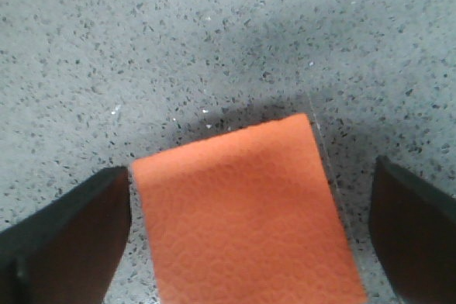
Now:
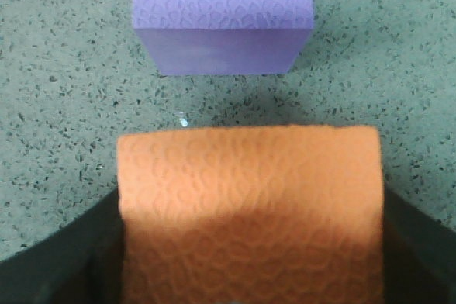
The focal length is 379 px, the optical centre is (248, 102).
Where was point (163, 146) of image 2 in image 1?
moved
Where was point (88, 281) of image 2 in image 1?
on the gripper
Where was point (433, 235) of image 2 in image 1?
on the gripper
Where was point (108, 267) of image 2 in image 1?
on the gripper
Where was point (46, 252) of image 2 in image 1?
on the gripper
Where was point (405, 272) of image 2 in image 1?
on the gripper
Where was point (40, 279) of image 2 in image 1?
on the gripper
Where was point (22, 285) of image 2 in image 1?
on the gripper
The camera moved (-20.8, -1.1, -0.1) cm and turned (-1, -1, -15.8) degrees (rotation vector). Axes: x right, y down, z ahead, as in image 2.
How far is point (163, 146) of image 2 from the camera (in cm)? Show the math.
In image 1: it moved, so can't triangulate
Depth ~ 8.4 cm
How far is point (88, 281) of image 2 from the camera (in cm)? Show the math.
In image 1: it moves with the camera, so can't triangulate
Depth ~ 6.9 cm
